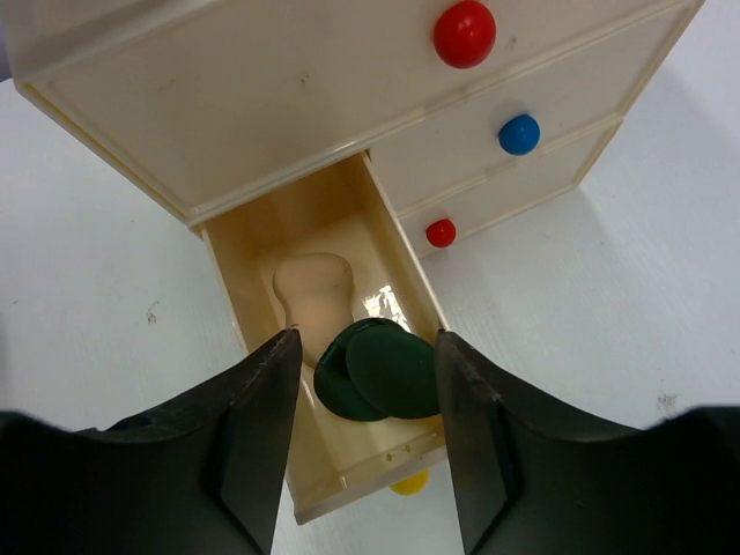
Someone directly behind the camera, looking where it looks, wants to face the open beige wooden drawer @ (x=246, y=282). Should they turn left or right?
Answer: left
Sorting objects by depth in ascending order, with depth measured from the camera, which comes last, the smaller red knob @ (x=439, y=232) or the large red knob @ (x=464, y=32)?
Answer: the smaller red knob
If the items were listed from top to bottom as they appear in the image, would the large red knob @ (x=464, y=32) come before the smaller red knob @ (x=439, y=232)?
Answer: yes
